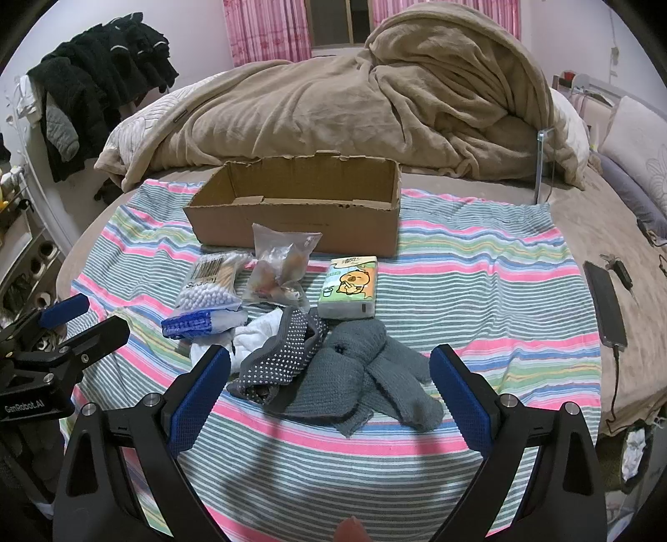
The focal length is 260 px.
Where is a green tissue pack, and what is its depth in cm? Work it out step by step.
Location: (350, 287)
Edges: (322, 286), (376, 289)
Size in the image = sqrt((376 - 322)^2 + (289 - 286)^2) = 54 px
Physical size ≈ 4.5 cm
Depth = focal length * physical size / size in the image = 260 * 4.5 / 54 = 21.7 cm
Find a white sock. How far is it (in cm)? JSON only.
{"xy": [259, 334], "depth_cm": 20.7}
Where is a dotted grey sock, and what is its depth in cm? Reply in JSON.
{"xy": [279, 358], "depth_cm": 15.3}
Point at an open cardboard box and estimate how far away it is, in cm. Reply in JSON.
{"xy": [300, 213], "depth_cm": 24.8}
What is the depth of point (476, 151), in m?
0.414
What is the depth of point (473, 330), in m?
0.200
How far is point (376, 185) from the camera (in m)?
0.330
